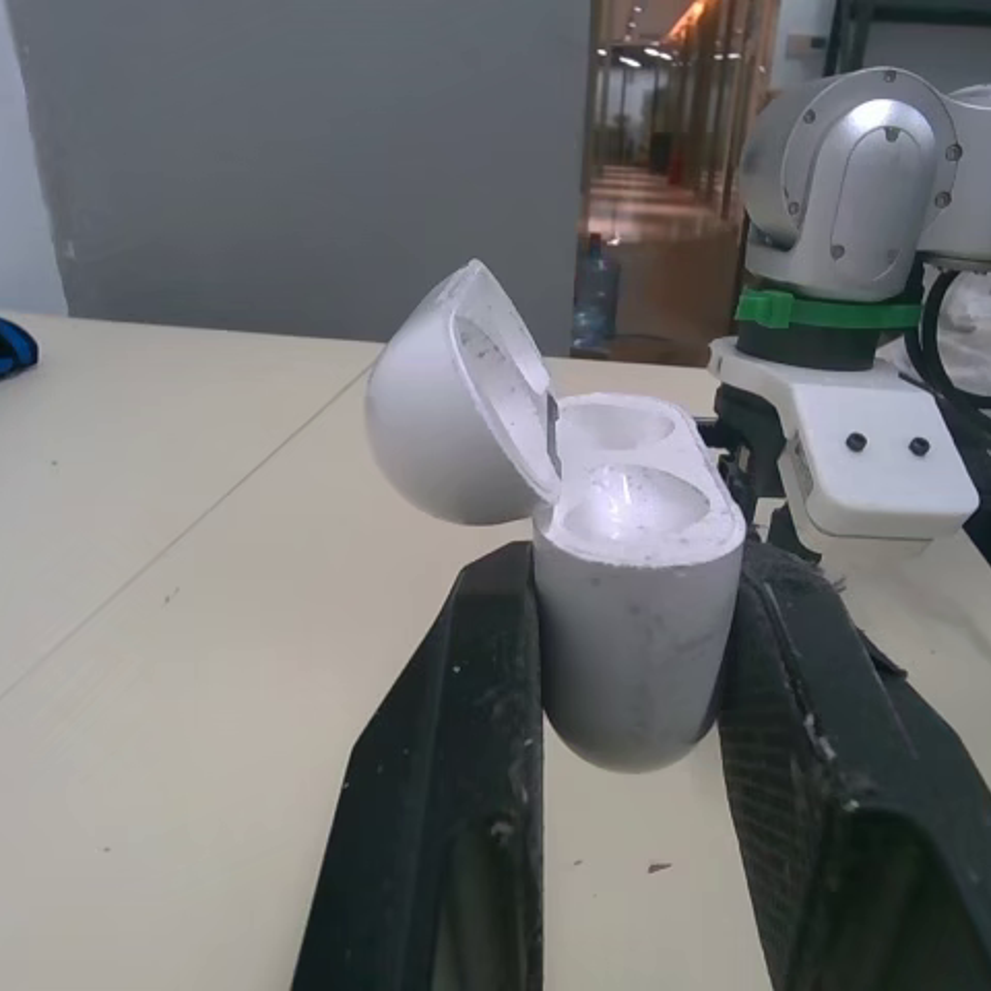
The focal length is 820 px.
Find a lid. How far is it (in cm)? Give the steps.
Position in the image: (459, 401)
Endpoints: (412, 314), (514, 519)
Apparent size = √((514 - 412)² + (519 - 314)²) = 229 px
Physical size ≈ 2.2 cm
Distance = focal length × physical size / apparent size = 820 × 2.2 / 229 = 7.9 cm
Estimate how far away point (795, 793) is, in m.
0.064
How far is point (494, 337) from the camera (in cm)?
8.6
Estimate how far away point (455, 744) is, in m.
0.062
